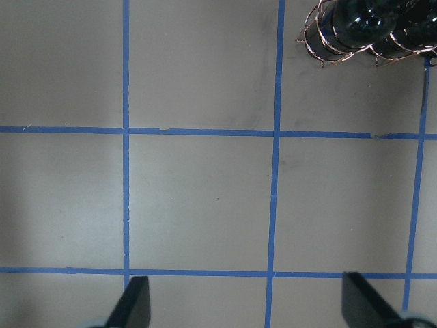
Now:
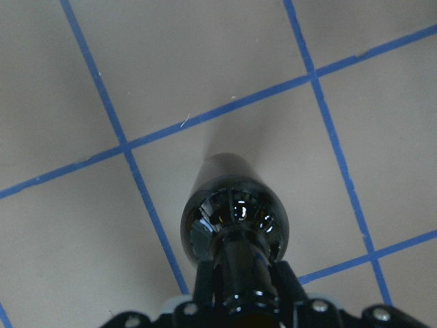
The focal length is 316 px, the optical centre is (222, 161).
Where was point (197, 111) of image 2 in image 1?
[38, 123]
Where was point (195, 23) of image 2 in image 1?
[57, 63]
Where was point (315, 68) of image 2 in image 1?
[129, 127]
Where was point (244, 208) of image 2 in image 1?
out of view
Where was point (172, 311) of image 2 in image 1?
on the gripper
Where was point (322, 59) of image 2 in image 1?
[136, 122]
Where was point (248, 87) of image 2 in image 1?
[78, 121]
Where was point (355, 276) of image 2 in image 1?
[110, 281]
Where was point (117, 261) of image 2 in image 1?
out of view
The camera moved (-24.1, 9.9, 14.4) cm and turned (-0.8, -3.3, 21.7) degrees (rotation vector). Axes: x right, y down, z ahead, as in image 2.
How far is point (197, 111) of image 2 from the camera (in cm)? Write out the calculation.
In image 1: (38, 123)
Lens distortion: small
With the camera's turn undone = (38, 123) rotated by (0.8, 3.3, -21.7) degrees = (59, 185)
Shift in x = 59 - 197 = -138 px
Pixels from centre = 59 - 222 = -163 px
Depth = (focal length * move right - pixels from centre * move ahead) / shift = (316 * (-24.1) - (-163) * 14.4) / (-138) = (-7615.6 - (-2347.2)) / (-138) = -5268.4 / (-138) = 38.2 cm
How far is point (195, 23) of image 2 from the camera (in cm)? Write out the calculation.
In image 1: (57, 63)
Lens distortion: small
With the camera's turn undone = (57, 63) rotated by (0.8, 3.3, -21.7) degrees = (54, 124)
Shift in x = 54 - 195 = -141 px
Pixels from centre = 54 - 222 = -168 px
Depth = (focal length * move right - pixels from centre * move ahead) / shift = (316 * (-24.1) - (-168) * 14.4) / (-141) = (-7615.6 - (-2419.2)) / (-141) = -5196.4 / (-141) = 36.9 cm
